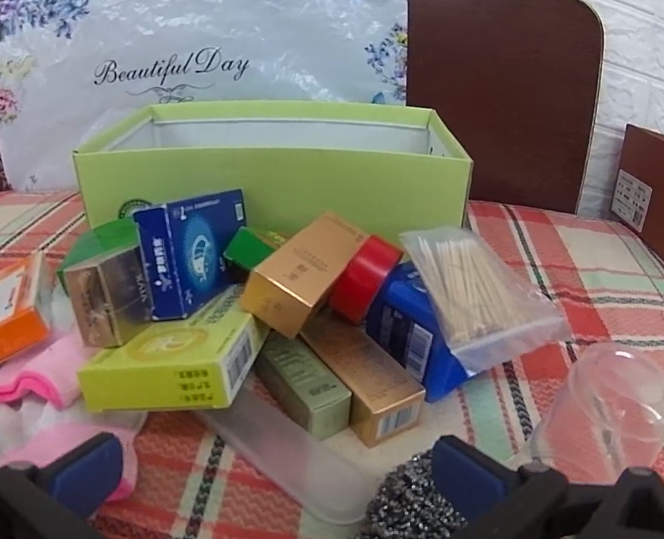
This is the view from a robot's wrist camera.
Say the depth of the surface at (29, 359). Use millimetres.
219 mm

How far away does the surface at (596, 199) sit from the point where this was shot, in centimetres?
52.1 cm

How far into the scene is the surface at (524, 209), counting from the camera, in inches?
18.4 in

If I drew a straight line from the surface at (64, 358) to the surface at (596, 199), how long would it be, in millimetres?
566 mm

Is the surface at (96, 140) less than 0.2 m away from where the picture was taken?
No

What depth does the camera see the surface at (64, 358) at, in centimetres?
21.5 cm

